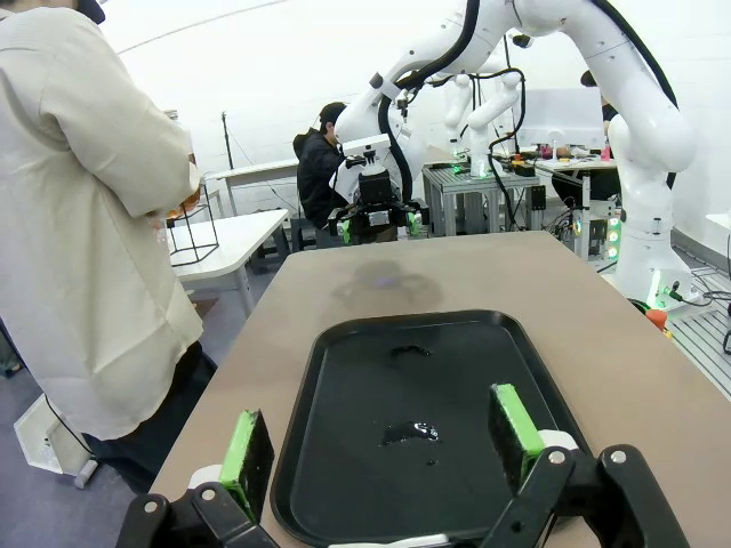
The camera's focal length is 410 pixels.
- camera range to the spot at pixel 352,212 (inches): 24.5
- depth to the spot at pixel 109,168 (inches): 14.0
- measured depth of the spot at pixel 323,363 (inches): 19.6
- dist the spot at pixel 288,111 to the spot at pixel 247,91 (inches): 18.3
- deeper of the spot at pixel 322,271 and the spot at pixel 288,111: spot at pixel 288,111
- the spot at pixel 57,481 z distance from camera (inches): 49.0
